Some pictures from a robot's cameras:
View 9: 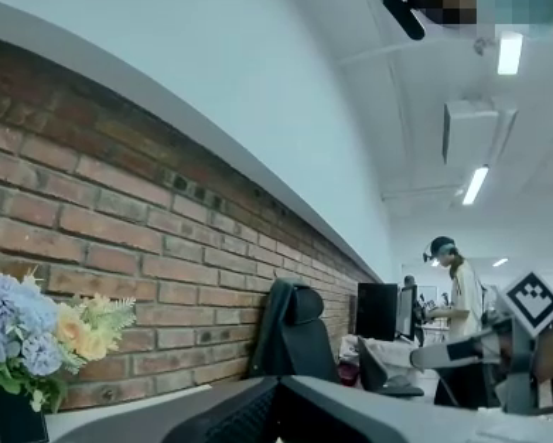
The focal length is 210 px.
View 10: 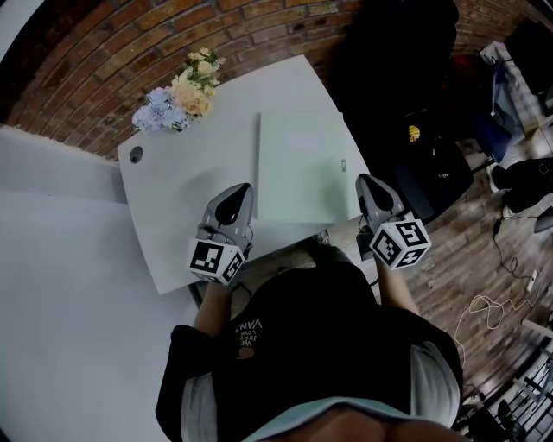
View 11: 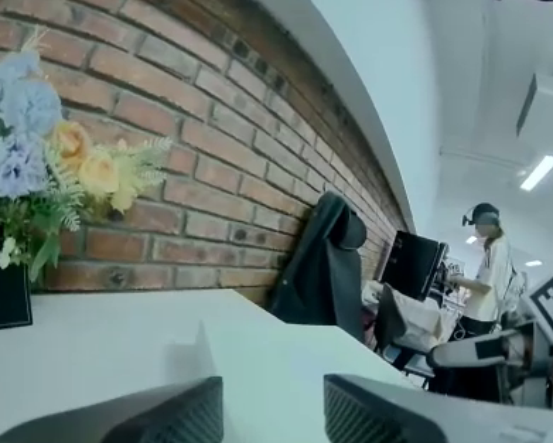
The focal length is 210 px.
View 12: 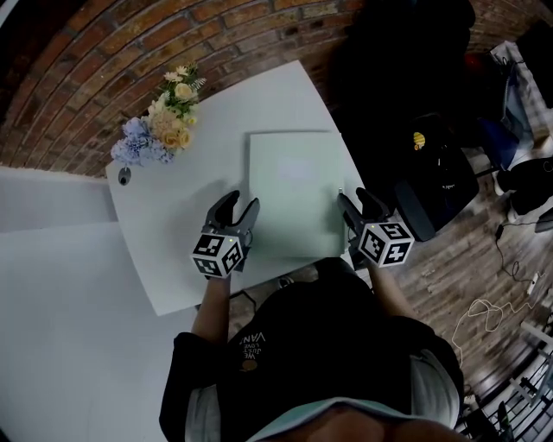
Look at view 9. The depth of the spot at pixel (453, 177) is two hundred sixty-nine centimetres.
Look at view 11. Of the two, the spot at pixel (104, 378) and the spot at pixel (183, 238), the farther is the spot at pixel (183, 238).
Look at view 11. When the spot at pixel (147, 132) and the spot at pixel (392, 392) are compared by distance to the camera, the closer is the spot at pixel (392, 392).
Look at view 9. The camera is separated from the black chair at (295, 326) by sixty-eight centimetres.
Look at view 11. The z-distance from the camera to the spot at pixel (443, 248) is one hundred thirty-one centimetres.
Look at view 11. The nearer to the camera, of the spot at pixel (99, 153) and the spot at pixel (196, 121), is the spot at pixel (99, 153).
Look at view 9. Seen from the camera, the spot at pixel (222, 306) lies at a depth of fifty-nine centimetres.
